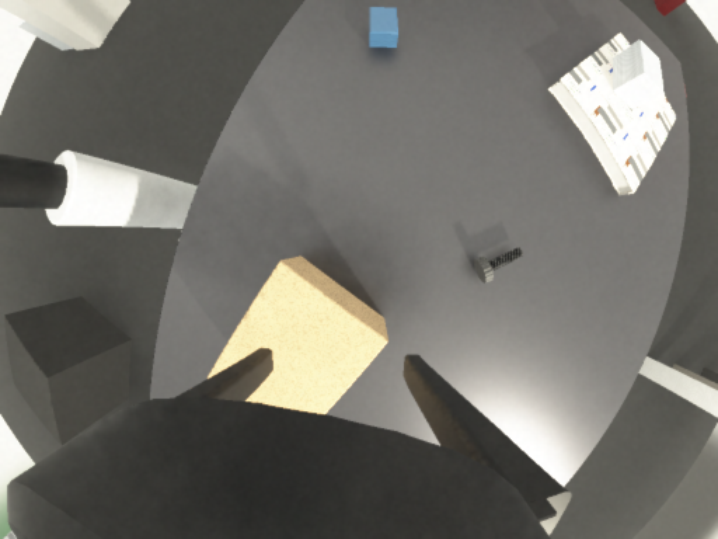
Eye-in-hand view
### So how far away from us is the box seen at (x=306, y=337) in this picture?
around 16.3 centimeters

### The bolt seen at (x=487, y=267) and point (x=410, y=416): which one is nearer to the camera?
the bolt seen at (x=487, y=267)

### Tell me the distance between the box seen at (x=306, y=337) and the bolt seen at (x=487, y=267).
around 13.0 centimeters

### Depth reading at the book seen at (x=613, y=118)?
around 16.6 centimeters

